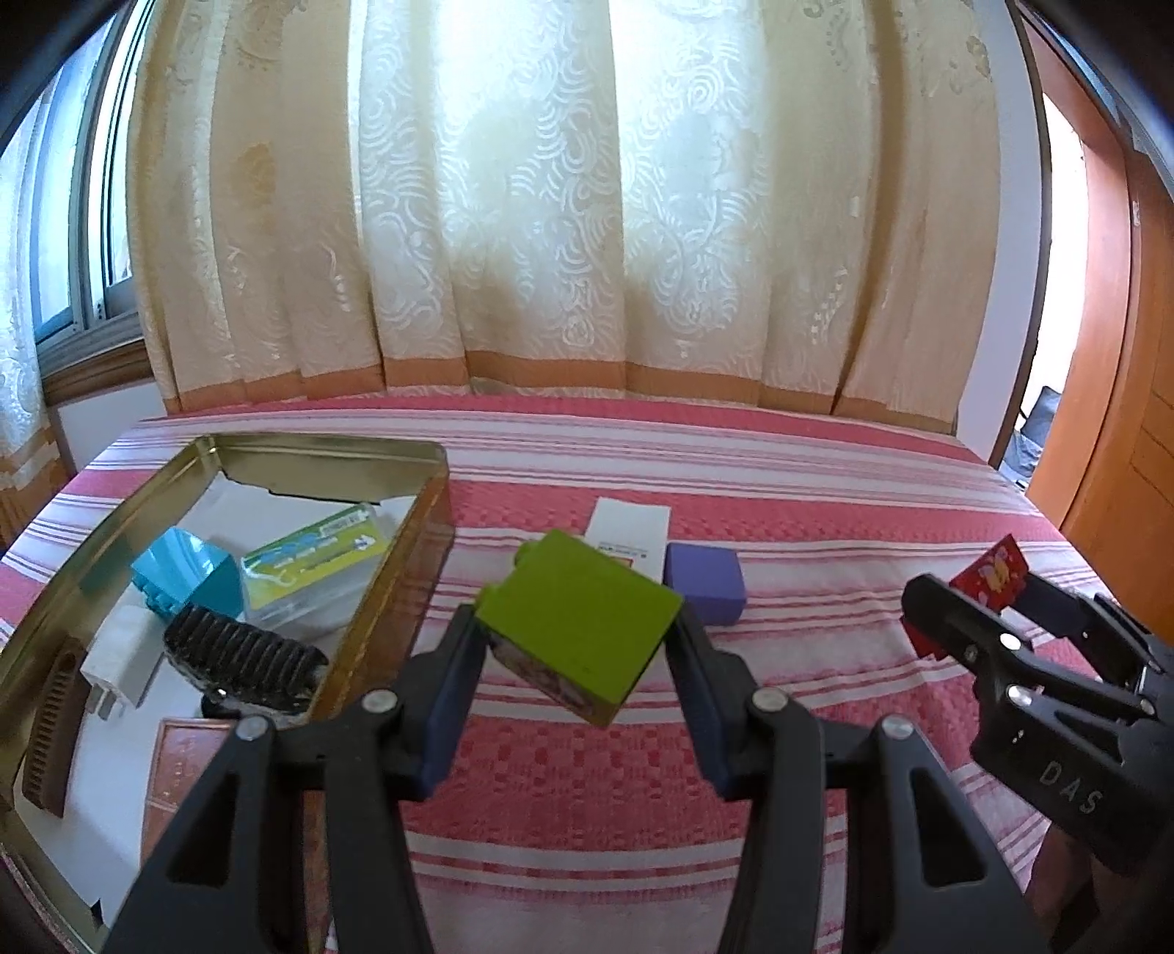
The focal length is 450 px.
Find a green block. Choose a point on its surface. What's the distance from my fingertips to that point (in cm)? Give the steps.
Where the fingertips would meet: pixel (573, 619), depth ≈ 13.1 cm
Green block: pixel (577, 621), depth ≈ 9.6 cm
Ahead = object depth − fingertip depth = 9.6 − 13.1 = -3.5 cm
Right of the fingertips ≈ 0.1 cm
Down from the fingertips ≈ -0.9 cm
Straight-line distance = √(ahead² + right² + down²) = √((-3.5)² + 0.1² + (-0.9)²) = 3.6 cm
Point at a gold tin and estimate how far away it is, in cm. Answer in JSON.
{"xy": [295, 465], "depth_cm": 24.5}
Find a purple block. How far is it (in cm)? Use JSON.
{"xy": [706, 574], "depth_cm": 20.9}
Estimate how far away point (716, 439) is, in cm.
38.2
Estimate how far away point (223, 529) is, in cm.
21.9
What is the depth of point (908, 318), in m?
0.386
